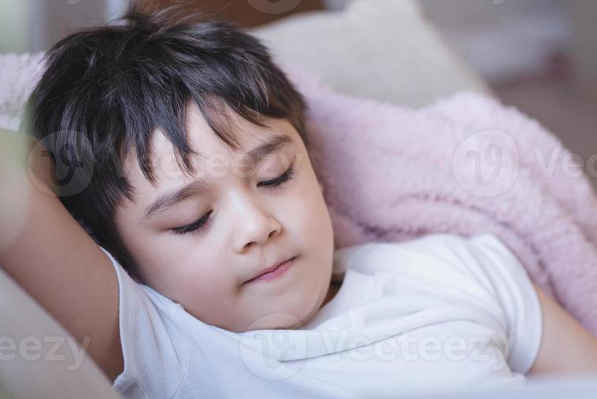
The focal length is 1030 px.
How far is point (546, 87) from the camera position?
2.55 m

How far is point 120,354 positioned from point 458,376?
0.84ft

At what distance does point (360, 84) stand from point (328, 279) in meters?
0.33

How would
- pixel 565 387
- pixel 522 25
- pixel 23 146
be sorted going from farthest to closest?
1. pixel 522 25
2. pixel 23 146
3. pixel 565 387

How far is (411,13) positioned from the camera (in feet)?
3.98

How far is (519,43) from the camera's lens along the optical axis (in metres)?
2.68

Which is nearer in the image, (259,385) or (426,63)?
(259,385)

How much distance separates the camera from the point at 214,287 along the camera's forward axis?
805 millimetres

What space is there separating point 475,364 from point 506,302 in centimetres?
13

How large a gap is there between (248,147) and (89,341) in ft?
0.64

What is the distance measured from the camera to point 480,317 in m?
0.86

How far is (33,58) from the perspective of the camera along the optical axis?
35.2 inches

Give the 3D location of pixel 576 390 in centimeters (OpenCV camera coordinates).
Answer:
(11, 7, 39)

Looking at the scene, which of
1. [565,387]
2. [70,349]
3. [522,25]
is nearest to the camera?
[565,387]

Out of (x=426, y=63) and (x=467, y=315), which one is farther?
(x=426, y=63)

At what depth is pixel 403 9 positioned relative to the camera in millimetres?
1215

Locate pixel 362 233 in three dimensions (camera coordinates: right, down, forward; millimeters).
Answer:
(63, 34, 1017)

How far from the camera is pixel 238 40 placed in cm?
89

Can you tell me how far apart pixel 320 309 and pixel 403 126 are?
0.23 m

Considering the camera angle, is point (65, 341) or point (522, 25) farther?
point (522, 25)

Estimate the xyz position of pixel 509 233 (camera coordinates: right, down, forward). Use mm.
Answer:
(205, 33, 994)

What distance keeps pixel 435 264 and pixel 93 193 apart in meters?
0.30

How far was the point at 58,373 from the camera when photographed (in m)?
0.50
